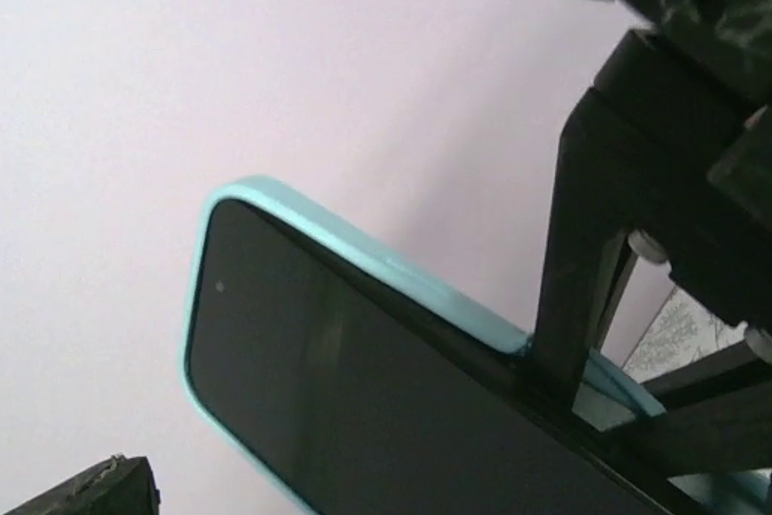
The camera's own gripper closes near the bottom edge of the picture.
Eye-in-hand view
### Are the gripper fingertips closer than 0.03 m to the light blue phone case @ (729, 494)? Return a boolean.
False

